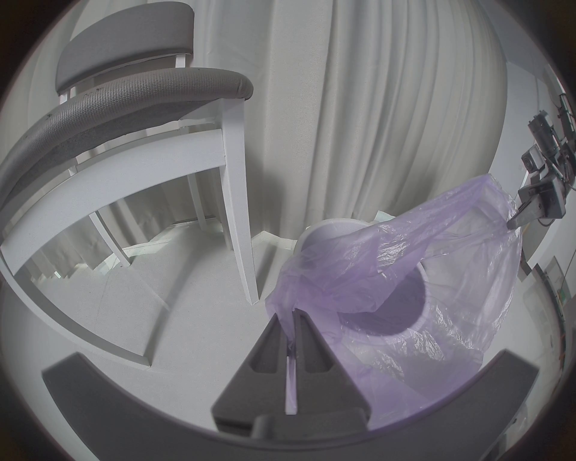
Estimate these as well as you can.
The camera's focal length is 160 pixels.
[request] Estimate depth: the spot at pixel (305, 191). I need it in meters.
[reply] 0.43 meters.
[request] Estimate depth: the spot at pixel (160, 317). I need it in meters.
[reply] 0.31 meters.
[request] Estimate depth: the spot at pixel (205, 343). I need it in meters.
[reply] 0.29 meters.
